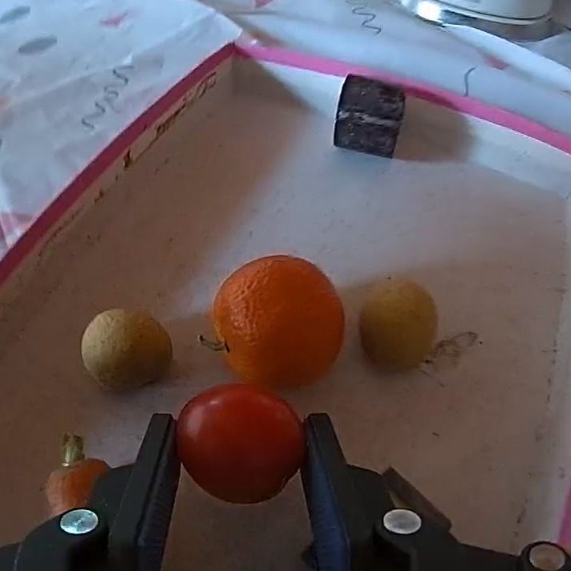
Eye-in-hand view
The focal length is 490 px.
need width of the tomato 0.029 m.
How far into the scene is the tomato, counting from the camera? 0.104 m.
